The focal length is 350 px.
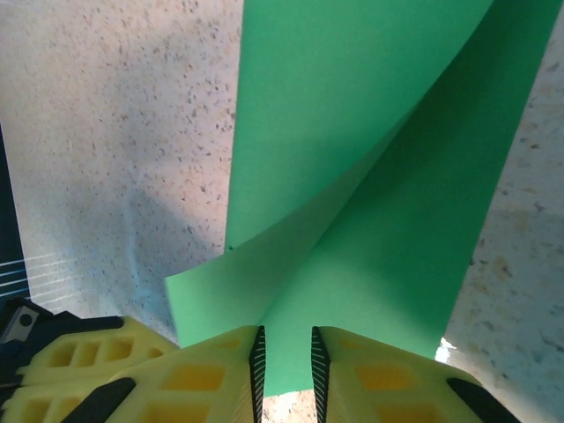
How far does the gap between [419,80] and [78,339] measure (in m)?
0.154

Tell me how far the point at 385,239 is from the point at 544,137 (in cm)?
4.5

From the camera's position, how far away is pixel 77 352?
0.441 feet

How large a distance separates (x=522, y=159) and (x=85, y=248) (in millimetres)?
335

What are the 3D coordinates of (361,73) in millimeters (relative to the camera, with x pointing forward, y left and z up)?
(99, -23, 41)

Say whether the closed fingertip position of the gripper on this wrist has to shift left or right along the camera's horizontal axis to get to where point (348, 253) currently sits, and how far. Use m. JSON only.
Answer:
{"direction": "right", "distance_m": 0.019}

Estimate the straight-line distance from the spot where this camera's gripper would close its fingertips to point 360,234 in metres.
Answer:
0.039

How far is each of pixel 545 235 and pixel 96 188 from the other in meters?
0.283

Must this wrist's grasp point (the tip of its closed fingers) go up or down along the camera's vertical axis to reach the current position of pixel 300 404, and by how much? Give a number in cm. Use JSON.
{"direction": "down", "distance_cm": 4.3}

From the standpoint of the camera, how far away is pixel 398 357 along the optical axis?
70mm

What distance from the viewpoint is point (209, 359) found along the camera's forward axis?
70 mm

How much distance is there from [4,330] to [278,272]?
13.5cm

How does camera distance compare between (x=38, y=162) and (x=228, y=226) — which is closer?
(x=228, y=226)

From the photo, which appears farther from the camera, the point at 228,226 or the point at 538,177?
the point at 228,226

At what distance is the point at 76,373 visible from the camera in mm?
128

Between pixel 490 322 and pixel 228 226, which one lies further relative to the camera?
pixel 228 226

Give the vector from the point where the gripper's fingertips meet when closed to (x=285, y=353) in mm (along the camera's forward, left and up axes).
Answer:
(43, 1, -20)

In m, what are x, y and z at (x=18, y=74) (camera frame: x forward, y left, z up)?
(0.388, 0.300, 0.160)

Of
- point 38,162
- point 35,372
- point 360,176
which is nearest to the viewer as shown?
point 360,176

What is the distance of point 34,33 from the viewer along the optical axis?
0.318 meters

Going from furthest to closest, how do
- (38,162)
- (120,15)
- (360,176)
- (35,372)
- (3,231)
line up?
1. (3,231)
2. (38,162)
3. (120,15)
4. (35,372)
5. (360,176)

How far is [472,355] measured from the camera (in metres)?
0.090

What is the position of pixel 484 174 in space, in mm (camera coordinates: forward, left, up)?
(81, -48, 10)

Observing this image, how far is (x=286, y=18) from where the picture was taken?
11.4 centimetres

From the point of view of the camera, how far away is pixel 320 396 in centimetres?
8.5

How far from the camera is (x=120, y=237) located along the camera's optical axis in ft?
0.819

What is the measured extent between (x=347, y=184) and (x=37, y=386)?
133 mm
